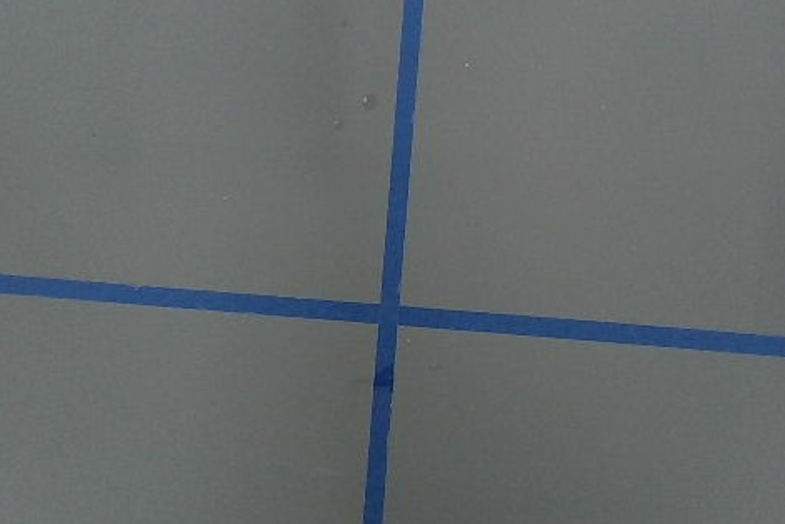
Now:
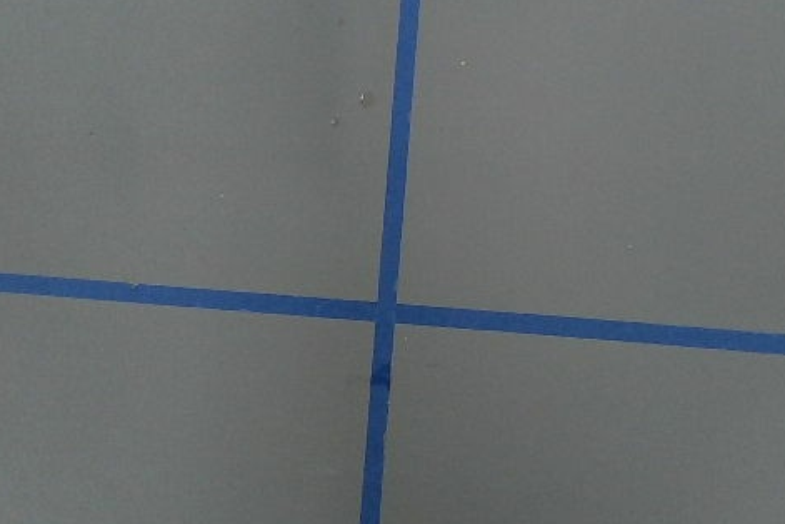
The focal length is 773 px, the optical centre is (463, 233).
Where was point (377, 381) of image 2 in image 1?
[380, 383]
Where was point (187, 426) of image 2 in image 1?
[190, 428]
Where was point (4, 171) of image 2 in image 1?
[6, 172]
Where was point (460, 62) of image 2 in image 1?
[463, 64]
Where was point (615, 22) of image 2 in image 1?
[618, 24]
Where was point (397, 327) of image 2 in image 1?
[400, 329]
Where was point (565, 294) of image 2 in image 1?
[568, 296]
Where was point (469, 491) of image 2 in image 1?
[471, 493]
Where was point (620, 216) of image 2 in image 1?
[623, 218]
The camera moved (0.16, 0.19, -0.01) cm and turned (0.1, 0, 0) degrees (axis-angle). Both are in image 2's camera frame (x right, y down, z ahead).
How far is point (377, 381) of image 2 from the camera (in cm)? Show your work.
In image 1: (380, 383)
Lens distortion: small
Without the rotation = (380, 383) rotated by (-0.1, 0, 0) degrees = (380, 384)
Shift in x = 380 - 377 = 3 px, too small to triangulate
Depth by eye ~ 39.1 cm
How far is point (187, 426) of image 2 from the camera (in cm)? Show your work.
In image 1: (190, 428)
Lens distortion: small
Without the rotation = (190, 428) rotated by (-0.1, 0, 0) degrees = (190, 429)
Shift in x = 190 - 187 = 3 px, too small to triangulate
Depth by eye ~ 39.7 cm
